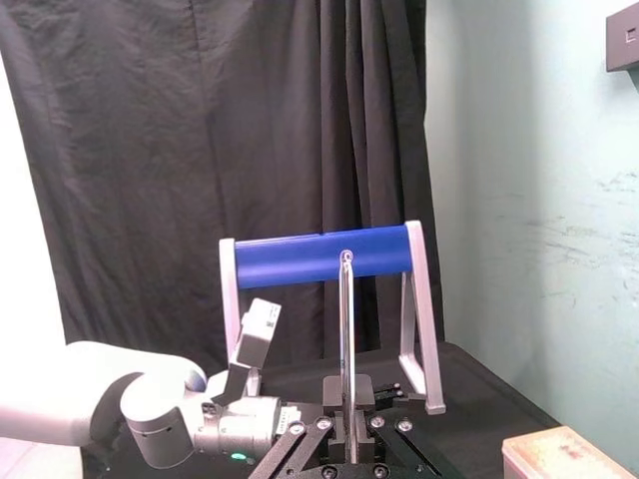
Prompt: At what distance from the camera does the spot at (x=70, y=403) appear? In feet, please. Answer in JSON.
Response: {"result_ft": 1.2}

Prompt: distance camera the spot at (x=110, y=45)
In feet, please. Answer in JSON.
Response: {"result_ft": 4.1}

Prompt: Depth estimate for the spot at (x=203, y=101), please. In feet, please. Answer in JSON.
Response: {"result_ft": 4.0}

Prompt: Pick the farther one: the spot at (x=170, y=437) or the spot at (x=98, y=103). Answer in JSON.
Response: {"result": "spot at (x=98, y=103)"}

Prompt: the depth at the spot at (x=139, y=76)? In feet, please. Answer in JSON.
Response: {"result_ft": 4.1}

